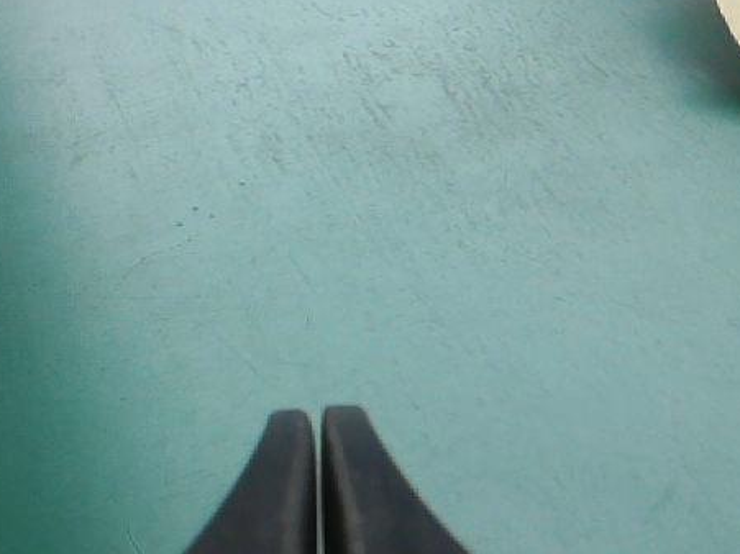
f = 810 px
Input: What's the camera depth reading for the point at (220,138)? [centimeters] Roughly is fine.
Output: 45 cm
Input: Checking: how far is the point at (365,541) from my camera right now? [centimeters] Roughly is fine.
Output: 8 cm
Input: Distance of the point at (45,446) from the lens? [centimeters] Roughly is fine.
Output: 31 cm
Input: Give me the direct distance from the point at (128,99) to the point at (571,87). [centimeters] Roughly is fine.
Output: 26 cm
